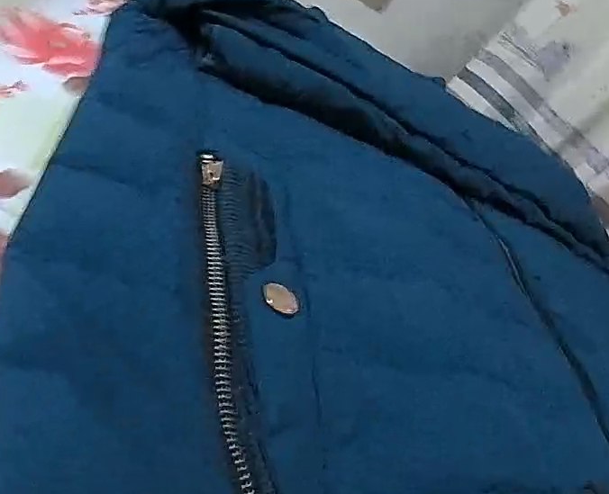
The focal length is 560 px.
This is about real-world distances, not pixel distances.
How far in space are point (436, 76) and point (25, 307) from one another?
1.34 m

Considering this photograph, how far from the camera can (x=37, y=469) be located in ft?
0.32

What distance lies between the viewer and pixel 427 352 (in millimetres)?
197

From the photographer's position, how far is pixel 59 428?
108 mm

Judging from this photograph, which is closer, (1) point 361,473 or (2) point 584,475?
(1) point 361,473

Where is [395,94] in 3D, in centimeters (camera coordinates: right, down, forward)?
(5.6, -10.0, 34.9)

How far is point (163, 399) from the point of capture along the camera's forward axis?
0.13 m

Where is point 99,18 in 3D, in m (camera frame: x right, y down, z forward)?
(-0.131, -0.148, 0.315)

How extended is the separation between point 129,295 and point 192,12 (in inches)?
8.60

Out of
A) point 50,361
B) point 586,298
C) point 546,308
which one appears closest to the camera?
point 50,361

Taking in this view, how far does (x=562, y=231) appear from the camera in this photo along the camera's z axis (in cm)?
41.9

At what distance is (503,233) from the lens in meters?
0.34

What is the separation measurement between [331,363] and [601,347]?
0.21 m

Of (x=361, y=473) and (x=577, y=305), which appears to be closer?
(x=361, y=473)

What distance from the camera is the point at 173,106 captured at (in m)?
0.22

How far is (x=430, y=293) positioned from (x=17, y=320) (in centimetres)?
16.3

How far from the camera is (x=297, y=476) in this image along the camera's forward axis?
0.13 meters

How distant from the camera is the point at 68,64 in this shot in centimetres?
24.5

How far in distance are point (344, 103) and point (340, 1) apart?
3.377ft

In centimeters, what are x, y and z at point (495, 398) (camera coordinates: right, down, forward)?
(7.3, 5.7, 19.6)

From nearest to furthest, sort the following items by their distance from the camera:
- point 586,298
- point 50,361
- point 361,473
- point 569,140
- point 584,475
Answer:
point 50,361, point 361,473, point 584,475, point 586,298, point 569,140

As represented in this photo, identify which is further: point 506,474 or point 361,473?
point 506,474

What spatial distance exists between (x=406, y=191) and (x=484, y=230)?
0.06 metres
